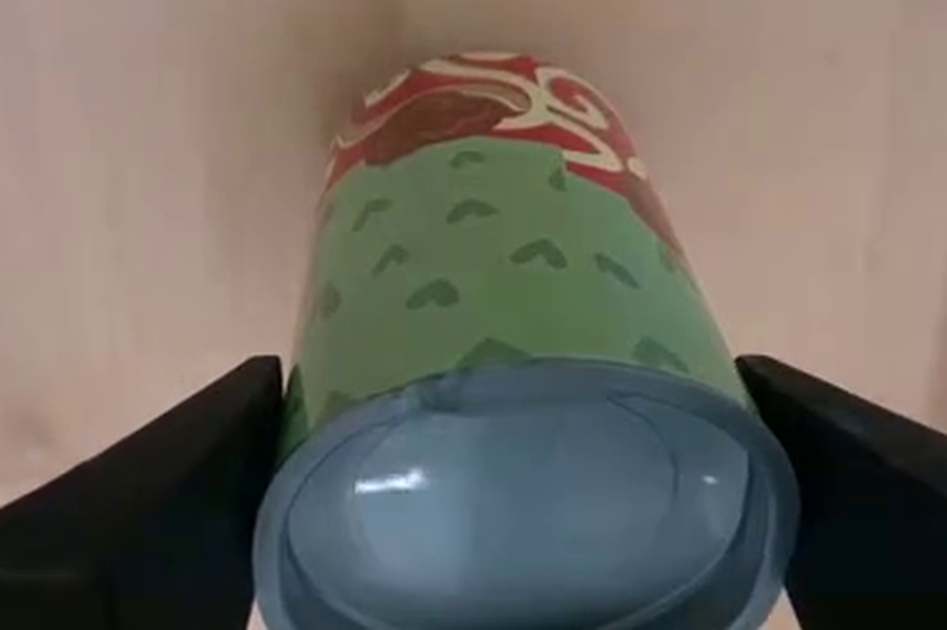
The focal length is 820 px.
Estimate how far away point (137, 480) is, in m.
0.071
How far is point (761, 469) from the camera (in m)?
0.086
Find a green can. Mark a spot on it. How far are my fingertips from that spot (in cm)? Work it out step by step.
Where the fingertips would meet: at (518, 388), depth ≈ 10.9 cm
Green can: at (532, 505), depth ≈ 9.2 cm
Forward = object depth − fingertip depth = 9.2 − 10.9 = -1.7 cm
Right of the fingertips ≈ 0.0 cm
Down from the fingertips ≈ 1.0 cm
Distance = √(forward² + right² + down²) = √((-1.7)² + 0.0² + 1.0²) = 2.0 cm
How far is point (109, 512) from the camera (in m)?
0.065
